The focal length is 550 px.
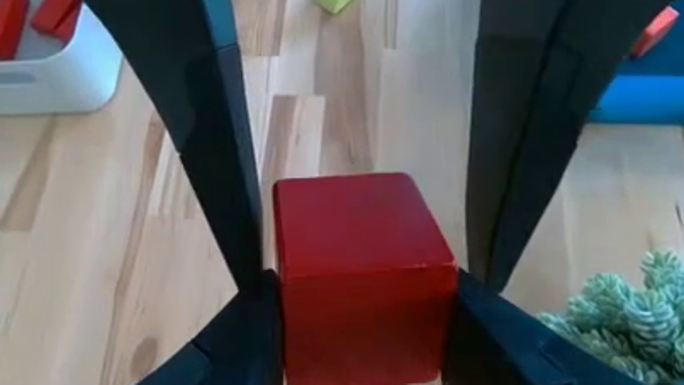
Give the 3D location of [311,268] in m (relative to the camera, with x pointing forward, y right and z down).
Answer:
(0.092, -0.005, 0.013)

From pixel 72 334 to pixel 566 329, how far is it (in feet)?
1.073

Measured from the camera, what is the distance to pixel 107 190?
17.02 inches

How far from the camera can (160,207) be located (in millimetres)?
424

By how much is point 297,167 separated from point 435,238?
337 mm

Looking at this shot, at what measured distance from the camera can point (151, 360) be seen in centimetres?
37.5

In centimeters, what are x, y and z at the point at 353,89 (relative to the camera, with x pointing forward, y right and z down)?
(45.8, 0.9, -8.5)

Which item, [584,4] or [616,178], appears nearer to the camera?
[584,4]

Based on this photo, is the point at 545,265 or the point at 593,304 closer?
the point at 593,304

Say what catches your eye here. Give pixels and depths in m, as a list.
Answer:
- solid red cube (362, 282): 0.092 m

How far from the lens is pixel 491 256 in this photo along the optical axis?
11.3 cm

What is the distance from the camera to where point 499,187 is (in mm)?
109

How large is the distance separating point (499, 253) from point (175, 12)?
0.248 ft

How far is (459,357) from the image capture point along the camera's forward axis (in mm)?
76

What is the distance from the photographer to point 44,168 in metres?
0.445

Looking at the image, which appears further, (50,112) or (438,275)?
(50,112)

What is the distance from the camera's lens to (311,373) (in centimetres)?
10.2

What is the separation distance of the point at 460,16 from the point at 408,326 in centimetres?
43.0
